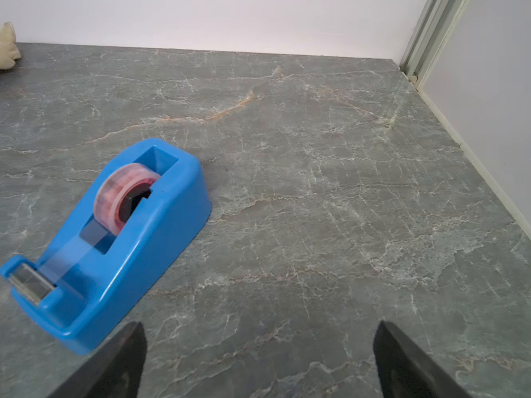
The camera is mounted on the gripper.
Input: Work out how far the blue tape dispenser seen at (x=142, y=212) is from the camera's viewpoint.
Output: The camera is 0.155 m from the blue tape dispenser seen at (x=142, y=212).
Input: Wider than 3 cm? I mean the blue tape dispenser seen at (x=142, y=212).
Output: yes
